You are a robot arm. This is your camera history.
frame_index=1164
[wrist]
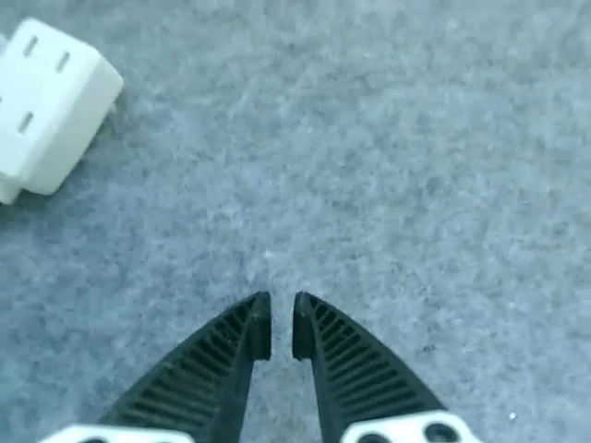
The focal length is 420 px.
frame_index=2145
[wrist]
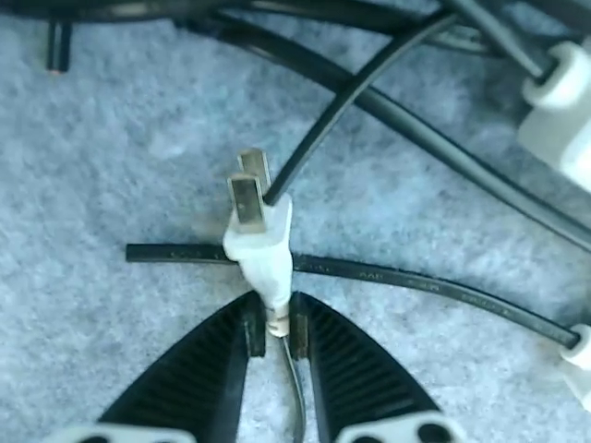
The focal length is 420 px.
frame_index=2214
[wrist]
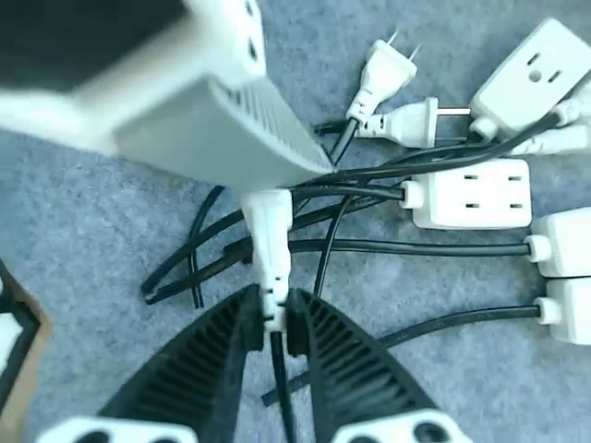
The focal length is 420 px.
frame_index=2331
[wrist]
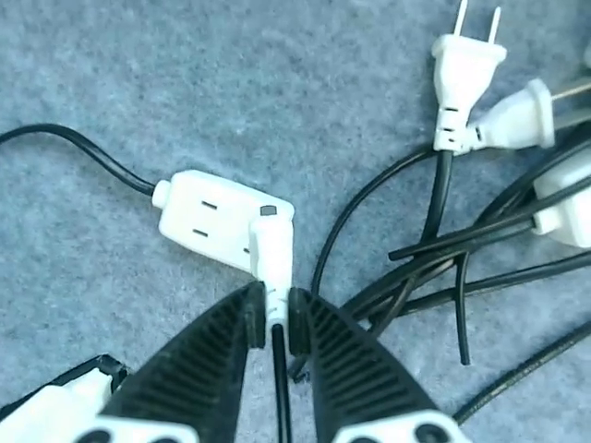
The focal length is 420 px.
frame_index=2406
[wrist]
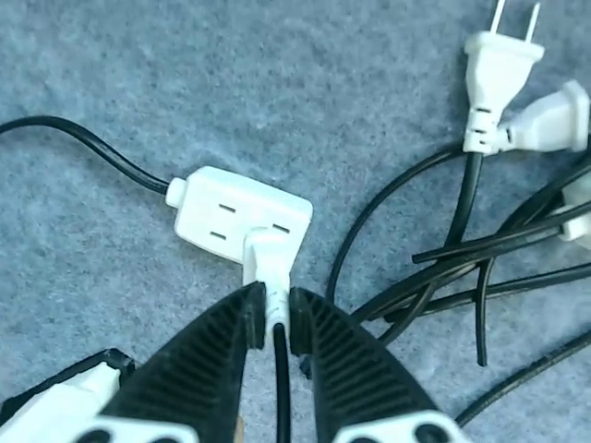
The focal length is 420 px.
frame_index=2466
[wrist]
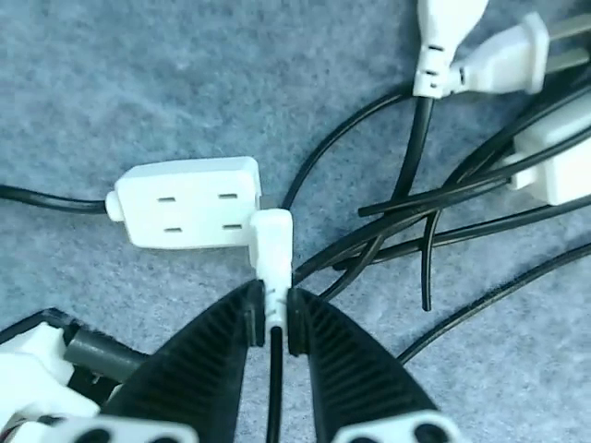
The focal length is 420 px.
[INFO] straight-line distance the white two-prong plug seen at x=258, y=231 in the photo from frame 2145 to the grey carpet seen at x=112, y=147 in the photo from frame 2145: 0.049 m
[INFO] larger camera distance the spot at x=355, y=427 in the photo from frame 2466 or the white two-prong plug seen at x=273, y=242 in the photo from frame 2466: The white two-prong plug seen at x=273, y=242 in the photo from frame 2466
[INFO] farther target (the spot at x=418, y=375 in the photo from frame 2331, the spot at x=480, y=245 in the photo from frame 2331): The spot at x=418, y=375 in the photo from frame 2331
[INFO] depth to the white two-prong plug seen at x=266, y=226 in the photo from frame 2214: 0.122 m
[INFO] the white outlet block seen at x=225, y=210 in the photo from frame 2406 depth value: 0.154 m
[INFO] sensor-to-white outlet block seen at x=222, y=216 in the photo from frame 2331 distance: 0.167 m
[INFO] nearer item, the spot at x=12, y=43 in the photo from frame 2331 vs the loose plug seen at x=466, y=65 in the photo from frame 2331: The loose plug seen at x=466, y=65 in the photo from frame 2331
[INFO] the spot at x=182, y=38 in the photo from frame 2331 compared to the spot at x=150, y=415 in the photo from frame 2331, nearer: The spot at x=150, y=415 in the photo from frame 2331
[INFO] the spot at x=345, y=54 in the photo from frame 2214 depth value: 0.209 m
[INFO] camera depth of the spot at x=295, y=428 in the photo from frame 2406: 0.204 m
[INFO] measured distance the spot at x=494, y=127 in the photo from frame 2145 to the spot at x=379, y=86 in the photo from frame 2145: 0.034 m
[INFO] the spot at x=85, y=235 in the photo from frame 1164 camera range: 0.146 m
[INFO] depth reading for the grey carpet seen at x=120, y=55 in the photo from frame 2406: 0.156 m
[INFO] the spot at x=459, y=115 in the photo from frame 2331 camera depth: 0.152 m
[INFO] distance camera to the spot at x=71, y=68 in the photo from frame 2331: 0.182 m
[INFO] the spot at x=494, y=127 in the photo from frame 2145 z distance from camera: 0.114 m
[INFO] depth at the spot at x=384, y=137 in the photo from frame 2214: 0.194 m
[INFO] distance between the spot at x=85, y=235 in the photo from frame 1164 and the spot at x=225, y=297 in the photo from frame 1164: 0.054 m
